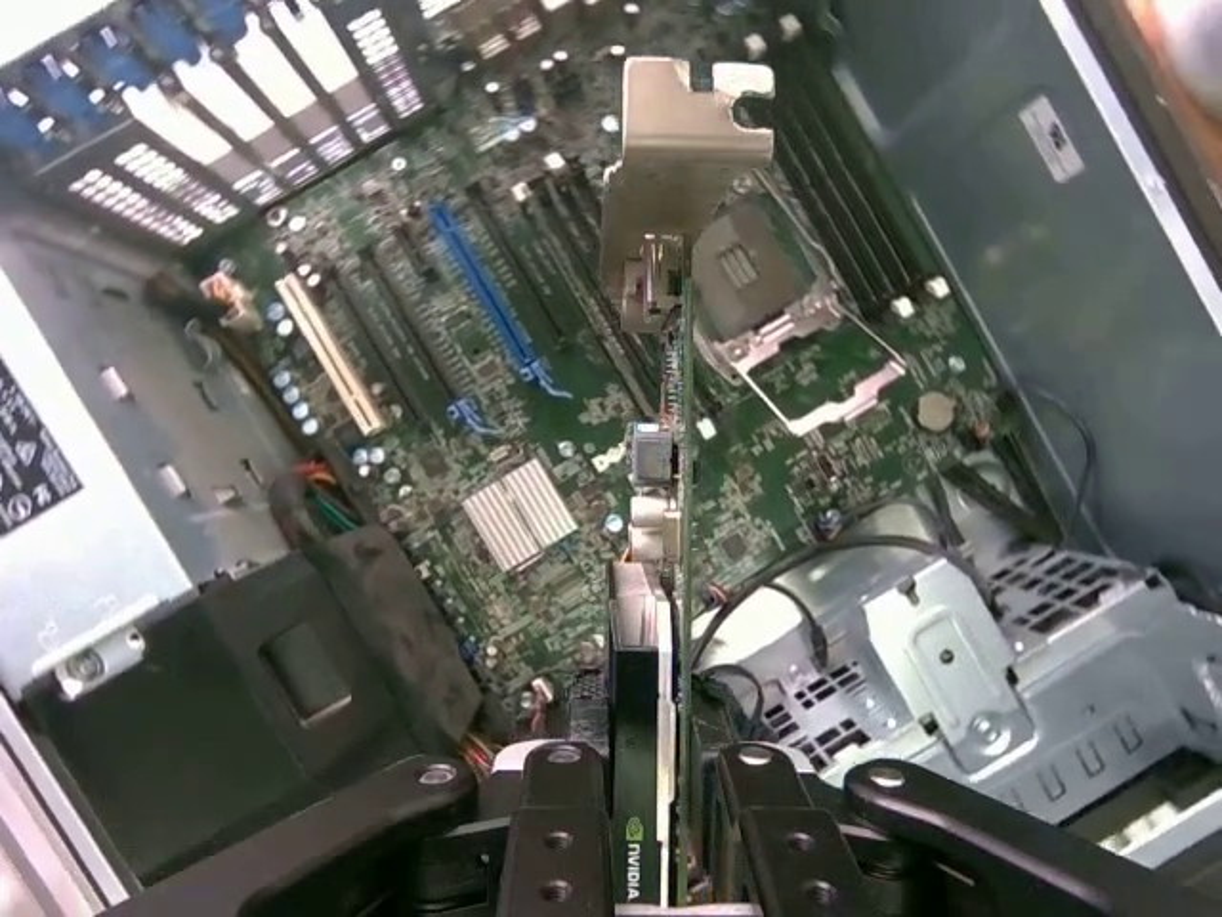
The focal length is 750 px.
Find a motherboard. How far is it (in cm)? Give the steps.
Position in the image: (443, 339)
Edge pixels: (470, 55), (747, 576)
Span in the image = sqrt((747 - 470)**2 + (576 - 55)**2) = 590 px
True span ~ 29.5 cm
Depth = focal length * true span / span in the image = 750 * 29.5 / 590 = 37.5 cm
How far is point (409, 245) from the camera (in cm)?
36.7
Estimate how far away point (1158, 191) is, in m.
0.236
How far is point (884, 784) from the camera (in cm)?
9.7
